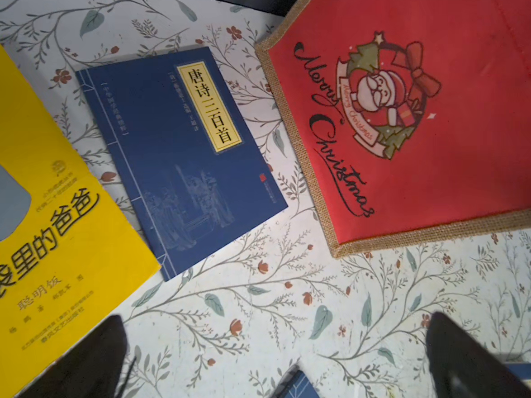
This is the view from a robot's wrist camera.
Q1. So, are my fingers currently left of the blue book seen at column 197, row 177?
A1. No.

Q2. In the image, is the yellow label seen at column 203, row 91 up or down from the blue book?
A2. up

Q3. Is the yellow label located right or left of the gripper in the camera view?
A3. left

